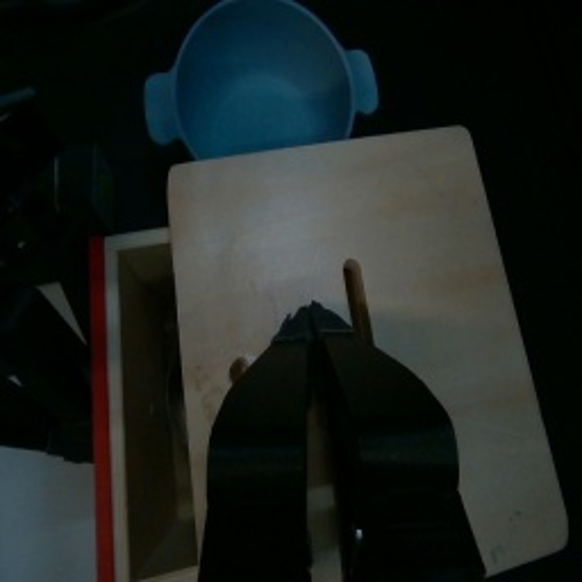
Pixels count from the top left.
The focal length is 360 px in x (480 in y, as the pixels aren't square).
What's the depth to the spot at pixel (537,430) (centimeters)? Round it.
That's 15 cm.
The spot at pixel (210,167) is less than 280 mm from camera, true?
yes
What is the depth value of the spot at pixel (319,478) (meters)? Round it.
0.13 m from the camera.
